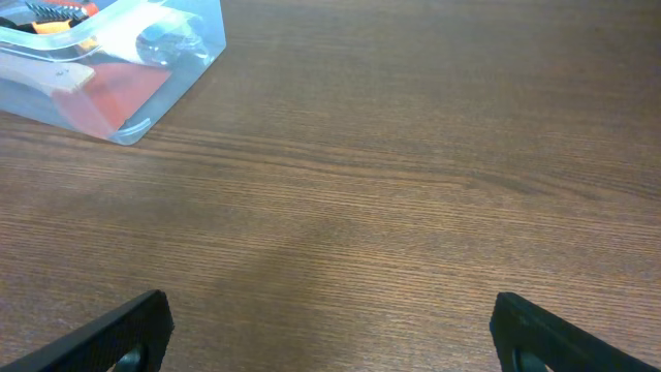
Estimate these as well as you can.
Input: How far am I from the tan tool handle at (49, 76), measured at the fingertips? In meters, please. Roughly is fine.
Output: 0.26 meters.
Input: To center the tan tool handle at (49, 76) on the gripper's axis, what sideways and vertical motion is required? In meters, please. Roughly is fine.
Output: Left: 0.20 meters, then up: 0.04 meters.
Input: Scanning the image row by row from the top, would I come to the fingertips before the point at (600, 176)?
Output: No.
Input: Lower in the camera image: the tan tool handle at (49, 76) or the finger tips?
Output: The finger tips.
